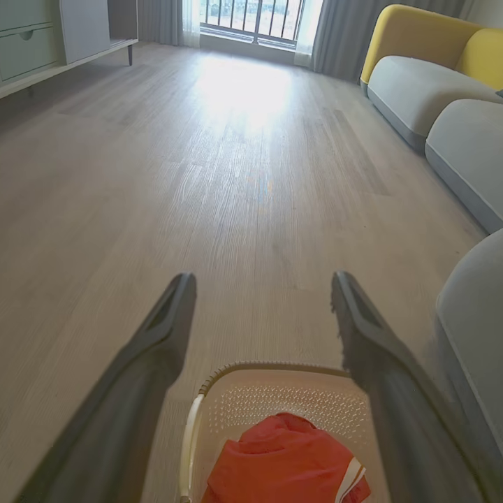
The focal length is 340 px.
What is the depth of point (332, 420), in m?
0.541
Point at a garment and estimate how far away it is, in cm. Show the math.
Position in the image: (287, 463)
Opposite edges: (219, 457), (354, 457)
Size in pixels = 354 - 219 = 135 px
True size ≈ 18.1 cm
Distance from the camera = focal length × true size / size in pixels = 340 × 18.1 / 135 = 45.6 cm
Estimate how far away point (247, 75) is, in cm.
254.5
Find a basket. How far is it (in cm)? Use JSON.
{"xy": [253, 390], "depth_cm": 50.3}
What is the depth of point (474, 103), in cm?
139.2
